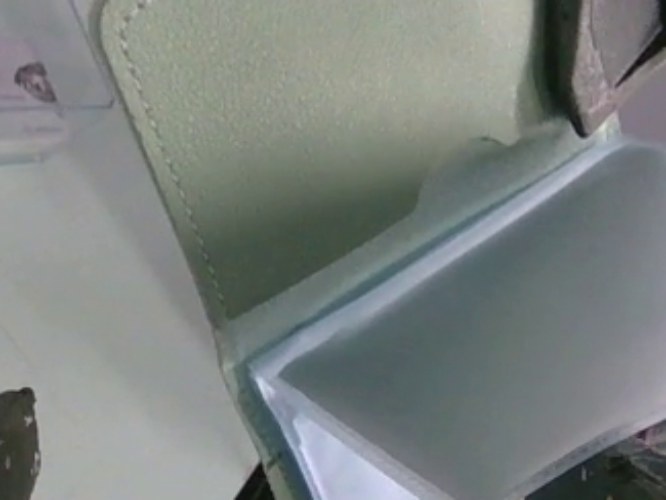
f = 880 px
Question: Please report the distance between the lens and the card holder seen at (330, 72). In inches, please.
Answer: 5.3

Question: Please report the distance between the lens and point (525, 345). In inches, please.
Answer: 6.2

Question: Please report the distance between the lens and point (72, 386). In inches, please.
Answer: 16.7

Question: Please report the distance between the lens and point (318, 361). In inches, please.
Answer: 6.1

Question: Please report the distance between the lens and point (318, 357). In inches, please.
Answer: 6.1

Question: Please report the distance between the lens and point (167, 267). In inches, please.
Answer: 19.9

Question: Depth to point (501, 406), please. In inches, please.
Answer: 5.9

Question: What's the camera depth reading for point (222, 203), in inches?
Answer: 5.1

